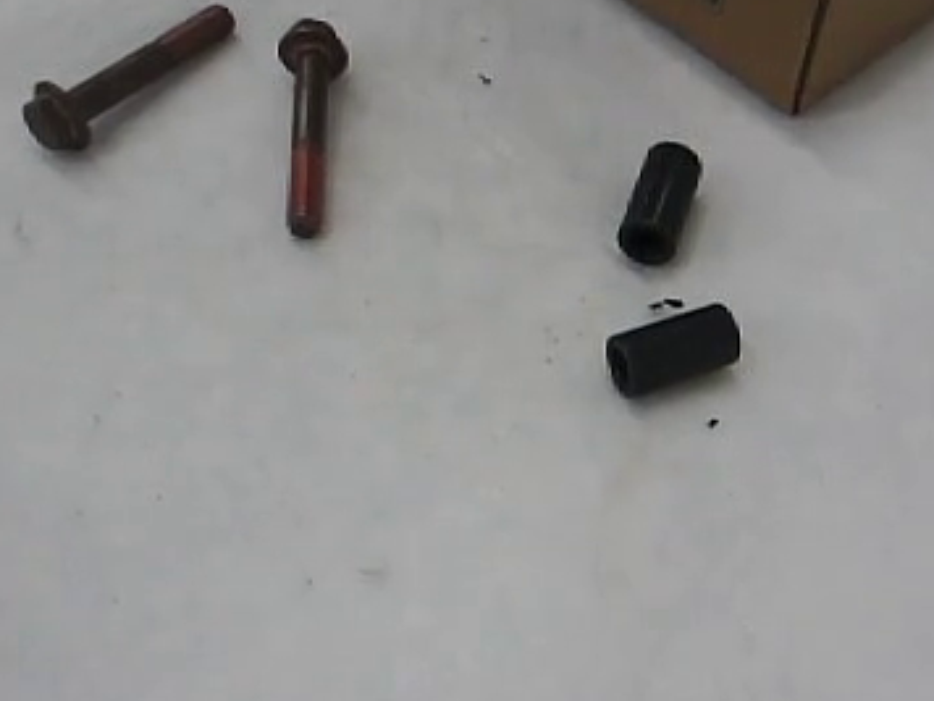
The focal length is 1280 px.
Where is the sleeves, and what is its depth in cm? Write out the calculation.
Position in the image: (659, 200)
Edge pixels: (639, 264), (680, 142)
Span in the image = sqrt((680 - 639)^2 + (264 - 142)^2) = 129 px
True span: about 3.9 cm
Depth = focal length * true span / span in the image = 1280 * 3.9 / 129 = 38.7 cm
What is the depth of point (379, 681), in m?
0.309
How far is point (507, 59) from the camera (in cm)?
41.5
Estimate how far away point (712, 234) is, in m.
0.389
